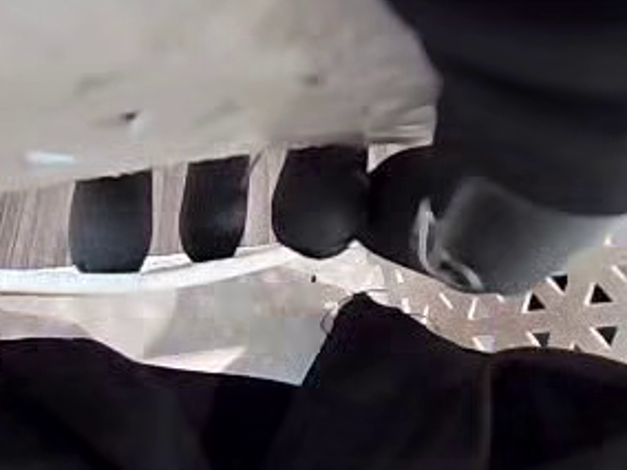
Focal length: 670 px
[request] Let me check the distance from the surface at 168,3 to the surface at 546,113. (in metres) Number only.
[reply] 0.039
[request] For the surface at 321,369 and the surface at 246,107, which is farther from the camera?
[reply] surface at 321,369
[request] Which of the surface at 87,162 and the surface at 168,3 is at the greater distance from the camera?
[reply] surface at 87,162
[request] Depth of the surface at 546,113 from the viewer, in metres? Number only.
[reply] 0.069
[request] the camera and the surface at 204,111 more than 0.06m apart? Reply YES or NO.
[reply] YES
[request] how far away is the surface at 285,47 from the camera in this shot
(in metres) Number only.
[reply] 0.080
[request] Between the surface at 87,162 and the surface at 246,107, what's the distance, in metres? Number only.
[reply] 0.024
[request] Kindly provide the distance between the surface at 285,47 and the surface at 321,369. (in metres) Number only.
[reply] 0.066
